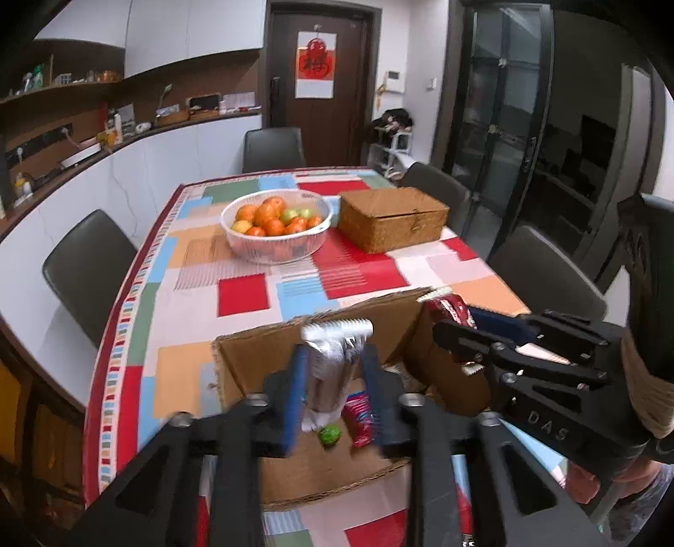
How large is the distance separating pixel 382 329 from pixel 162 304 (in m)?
0.406

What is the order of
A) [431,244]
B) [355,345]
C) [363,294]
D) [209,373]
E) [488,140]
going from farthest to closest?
1. [488,140]
2. [431,244]
3. [363,294]
4. [209,373]
5. [355,345]

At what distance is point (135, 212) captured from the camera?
1.231m

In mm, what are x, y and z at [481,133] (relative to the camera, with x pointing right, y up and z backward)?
(988, 1027, -1305)

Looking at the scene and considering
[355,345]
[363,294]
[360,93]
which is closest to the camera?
[355,345]

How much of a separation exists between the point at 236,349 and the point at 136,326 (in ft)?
1.026

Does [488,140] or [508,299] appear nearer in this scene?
[508,299]

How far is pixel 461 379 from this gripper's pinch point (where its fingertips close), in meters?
0.199

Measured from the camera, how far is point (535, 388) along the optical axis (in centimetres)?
7.6

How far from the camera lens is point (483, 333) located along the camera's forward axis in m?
0.122

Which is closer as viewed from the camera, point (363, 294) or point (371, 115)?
point (363, 294)

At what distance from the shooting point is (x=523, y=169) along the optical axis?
1.060m

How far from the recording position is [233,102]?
1.501 metres

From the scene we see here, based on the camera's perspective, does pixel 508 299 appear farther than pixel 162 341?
Yes

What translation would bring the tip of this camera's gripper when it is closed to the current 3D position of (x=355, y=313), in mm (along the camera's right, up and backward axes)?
(21, 9, -117)

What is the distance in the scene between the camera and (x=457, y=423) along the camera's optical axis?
0.071 m

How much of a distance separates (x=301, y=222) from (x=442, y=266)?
13.05 inches

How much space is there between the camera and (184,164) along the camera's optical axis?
150.3 cm

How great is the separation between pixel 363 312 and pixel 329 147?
7.818 feet

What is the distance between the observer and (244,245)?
0.494 metres

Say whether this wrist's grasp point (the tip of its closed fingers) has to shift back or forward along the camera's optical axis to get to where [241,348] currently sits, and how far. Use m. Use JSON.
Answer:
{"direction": "forward", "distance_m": 0.088}

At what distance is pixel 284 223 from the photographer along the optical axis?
1.850 feet

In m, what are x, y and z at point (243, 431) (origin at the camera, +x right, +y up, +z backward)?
(-0.027, -0.043, -0.064)

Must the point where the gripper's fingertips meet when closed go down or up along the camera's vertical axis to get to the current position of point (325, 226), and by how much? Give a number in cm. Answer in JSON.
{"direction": "up", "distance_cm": 15.6}

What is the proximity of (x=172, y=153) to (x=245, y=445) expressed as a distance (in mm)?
2028

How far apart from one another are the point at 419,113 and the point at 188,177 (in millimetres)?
1891

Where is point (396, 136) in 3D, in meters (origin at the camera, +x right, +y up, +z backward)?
(0.517, 1.234, -1.836)
